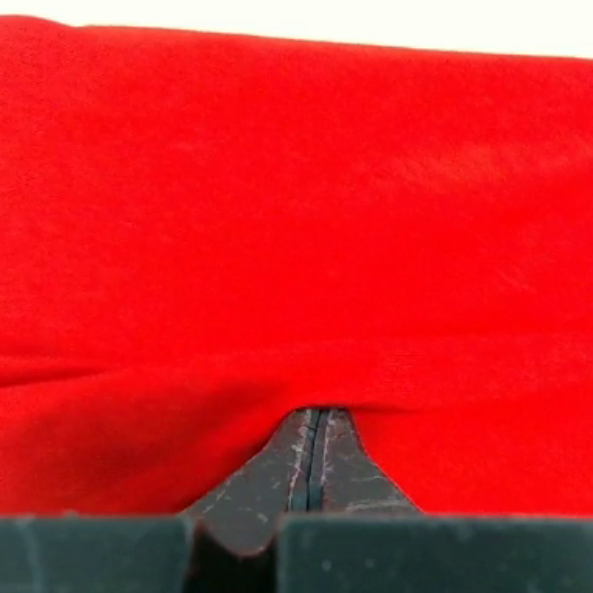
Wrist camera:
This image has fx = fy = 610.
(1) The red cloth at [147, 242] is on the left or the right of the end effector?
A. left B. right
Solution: A
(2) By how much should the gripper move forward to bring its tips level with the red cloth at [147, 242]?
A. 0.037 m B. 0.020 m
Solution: A
